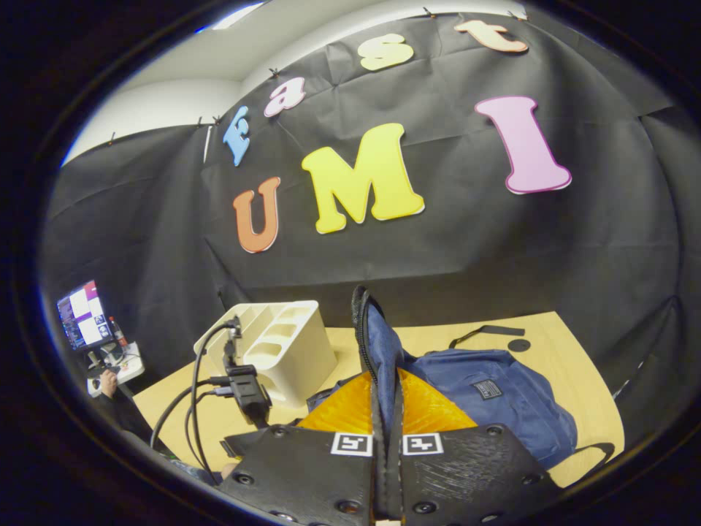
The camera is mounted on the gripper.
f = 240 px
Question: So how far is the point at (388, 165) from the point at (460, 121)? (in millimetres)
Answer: Best guess: 233 millimetres.

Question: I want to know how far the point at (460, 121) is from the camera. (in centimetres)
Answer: I'd say 44.2 centimetres.

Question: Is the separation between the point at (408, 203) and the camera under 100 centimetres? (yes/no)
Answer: yes

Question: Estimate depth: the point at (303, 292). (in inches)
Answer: About 32.5 inches from the camera.

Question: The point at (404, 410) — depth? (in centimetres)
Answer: Close to 8.6 centimetres.

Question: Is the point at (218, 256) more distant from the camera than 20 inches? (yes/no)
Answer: yes

